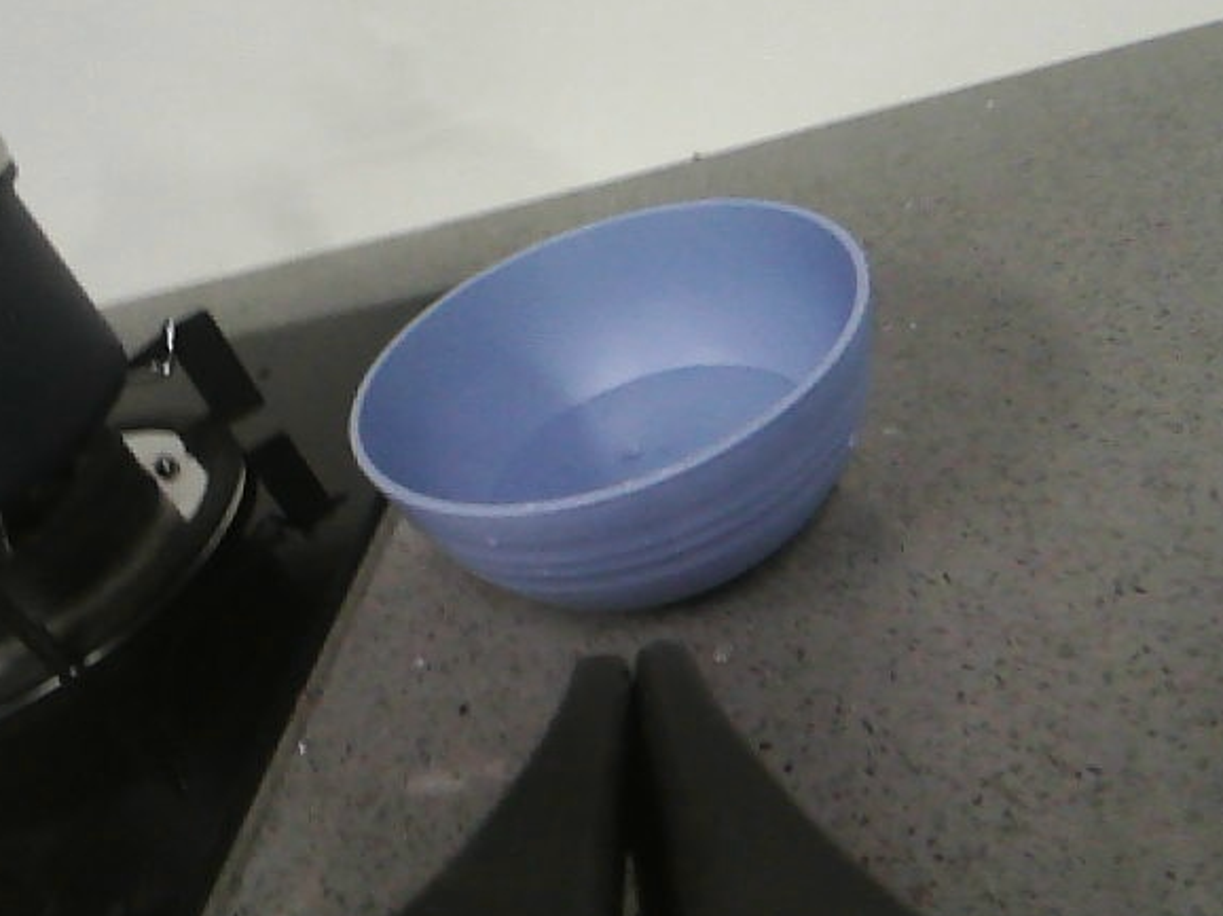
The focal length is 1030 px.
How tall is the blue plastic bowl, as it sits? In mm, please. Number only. 74
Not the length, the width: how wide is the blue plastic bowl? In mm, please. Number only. 125
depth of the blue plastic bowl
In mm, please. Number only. 348
